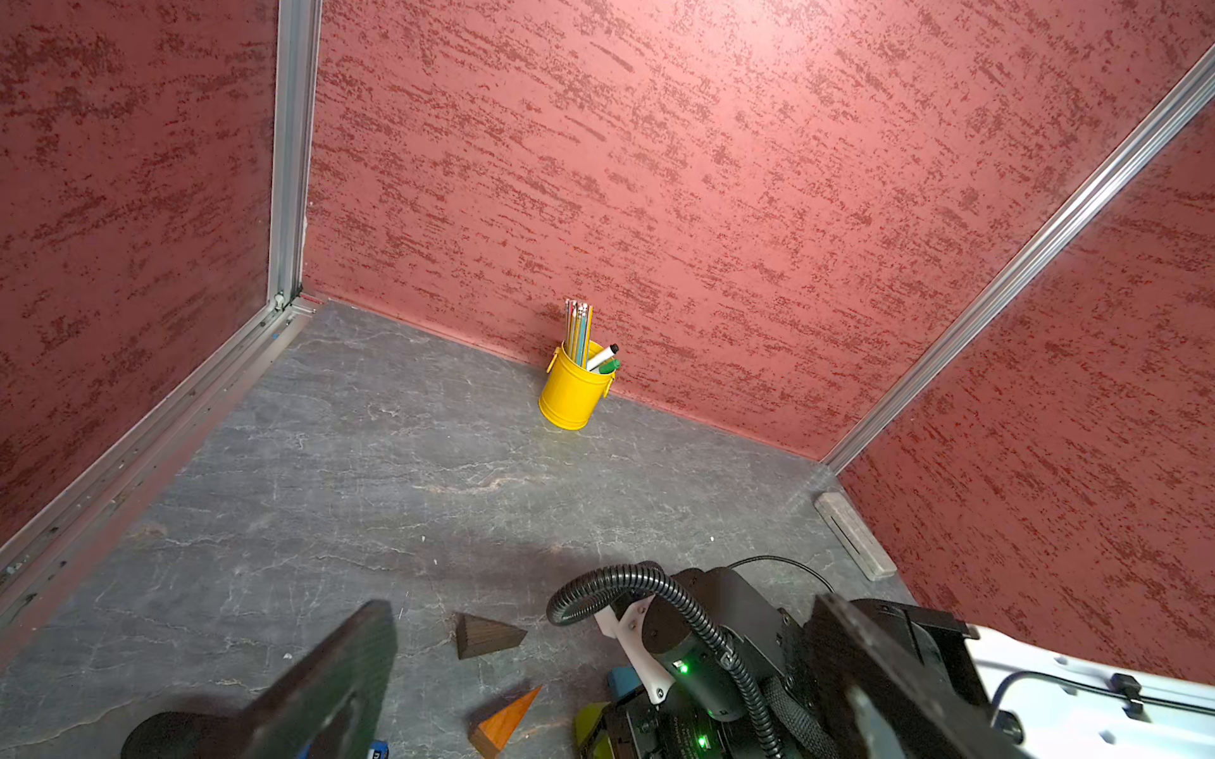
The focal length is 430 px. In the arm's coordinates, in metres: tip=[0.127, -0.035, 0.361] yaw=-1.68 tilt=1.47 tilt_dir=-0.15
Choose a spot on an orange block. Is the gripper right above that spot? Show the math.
Orange block: at (495, 731)
Spot straight below the gripper: below the image
Error right in the image ≈ 0.055 m
Error up in the image ≈ 0.092 m
Image right, in the arm's axes = (cos(yaw), sin(yaw)) = (cos(-1.68), sin(-1.68)) = (-0.109, -0.994)
Image up, in the arm's axes = (-sin(yaw), cos(yaw)) = (0.994, -0.109)
Move = error right × image right + error up × image up = 0.055 × (-0.109, -0.994) + 0.092 × (0.994, -0.109) = (0.085, -0.065) m
Target = tip + move = (0.127, -0.035) + (0.085, -0.065) = (0.212, -0.100) m
Distance to move = √(0.085² + (-0.065)²) = 0.107 m
Lined up (within 0.02 m)? 0.107 ≥ 0.02, so no
